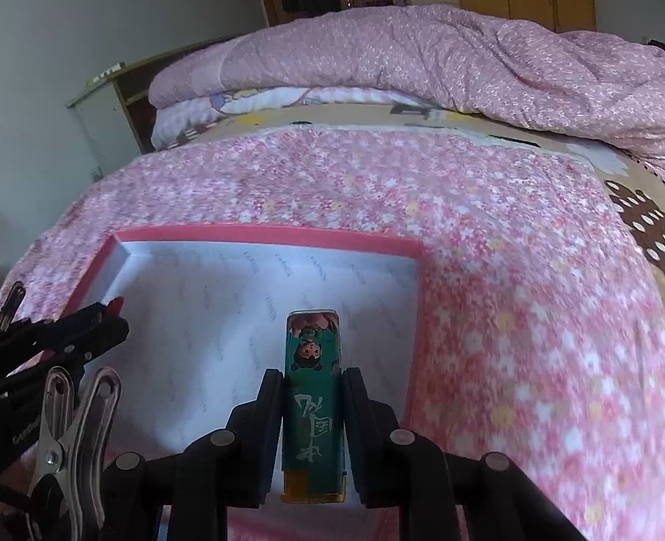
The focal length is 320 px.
**Question:** distance camera the spot at pixel (468,306)
In centimetres, please. Reply in plain English.
**Answer:** It's roughly 18.9 centimeters from the lens.

**Question:** Which one is deeper in the image, the bedside cabinet @ (119,102) or the green lighter @ (312,398)? Reply in plain English.
**Answer:** I'd go with the bedside cabinet.

**Question:** For the spot at pixel (244,251) and the spot at pixel (314,420), whose distance to the camera is larger? Reply in plain English.
**Answer:** I think the spot at pixel (244,251).

**Question:** Which sits closer to the camera, the spot at pixel (351,371) or the spot at pixel (279,344), in this frame? Reply in plain English.
**Answer:** I'd say the spot at pixel (351,371).

